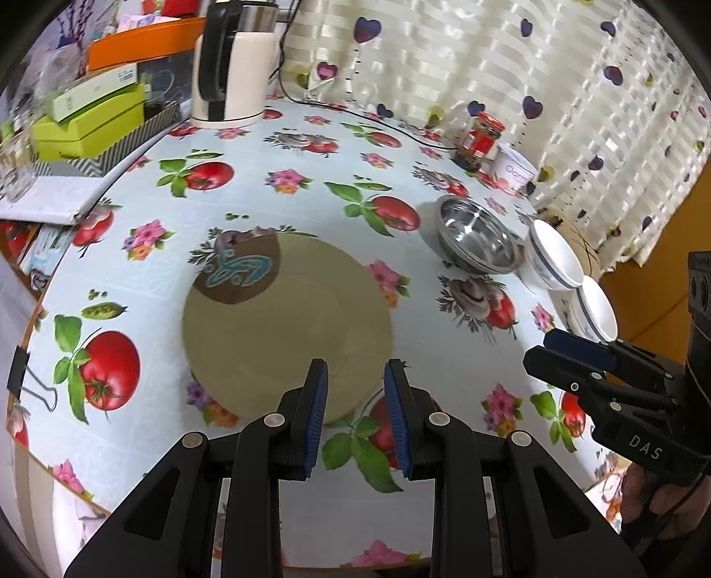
measured depth of the surface at (526,260): 31.7 cm
range to the surface at (311,401): 8.8 cm
the surface at (502,186) behind the surface at (330,174) (depth): 17.0 cm
lens-to-surface at (303,505) distance: 14.2 cm
